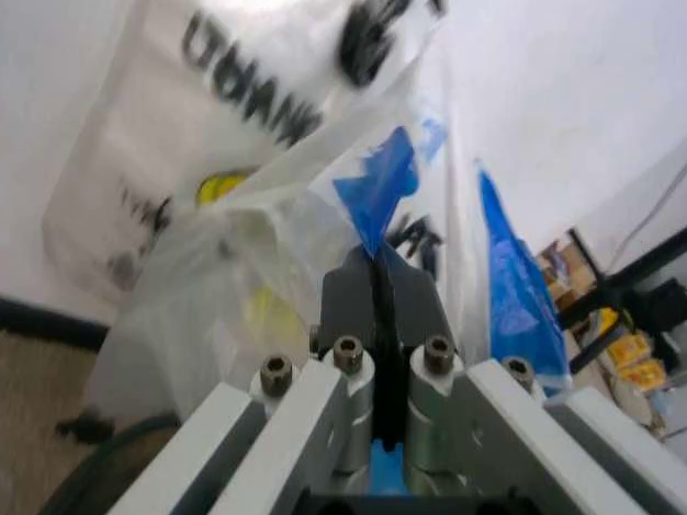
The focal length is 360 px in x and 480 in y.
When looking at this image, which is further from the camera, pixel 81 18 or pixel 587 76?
pixel 587 76

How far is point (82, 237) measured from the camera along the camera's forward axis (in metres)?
0.37

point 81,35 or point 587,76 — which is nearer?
point 81,35

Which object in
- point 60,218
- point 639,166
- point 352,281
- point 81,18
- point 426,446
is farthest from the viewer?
point 639,166

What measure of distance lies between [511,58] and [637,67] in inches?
6.88

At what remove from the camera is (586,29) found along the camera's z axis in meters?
0.39

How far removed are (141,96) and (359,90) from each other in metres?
0.20

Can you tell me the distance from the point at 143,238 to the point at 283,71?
0.648 ft

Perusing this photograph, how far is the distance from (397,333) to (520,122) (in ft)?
1.42

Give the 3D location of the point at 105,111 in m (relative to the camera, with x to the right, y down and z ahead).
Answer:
(-0.214, -0.099, 0.318)

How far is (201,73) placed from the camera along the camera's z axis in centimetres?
30.3

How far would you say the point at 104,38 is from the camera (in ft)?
0.97

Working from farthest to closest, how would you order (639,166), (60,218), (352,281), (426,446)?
(639,166) > (60,218) > (352,281) > (426,446)

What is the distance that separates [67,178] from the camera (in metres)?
0.34

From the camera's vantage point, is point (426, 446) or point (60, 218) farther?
point (60, 218)

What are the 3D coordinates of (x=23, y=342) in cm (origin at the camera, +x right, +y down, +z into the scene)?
(-44.1, 8.8, 48.3)

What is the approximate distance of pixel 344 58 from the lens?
0.32 m

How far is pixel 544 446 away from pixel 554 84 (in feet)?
1.51

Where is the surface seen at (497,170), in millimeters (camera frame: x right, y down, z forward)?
(212, -90, 491)

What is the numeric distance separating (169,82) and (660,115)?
61.2 cm

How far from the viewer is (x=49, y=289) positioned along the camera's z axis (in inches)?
17.65

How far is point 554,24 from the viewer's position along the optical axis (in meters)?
0.38

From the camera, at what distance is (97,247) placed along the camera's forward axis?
374 mm
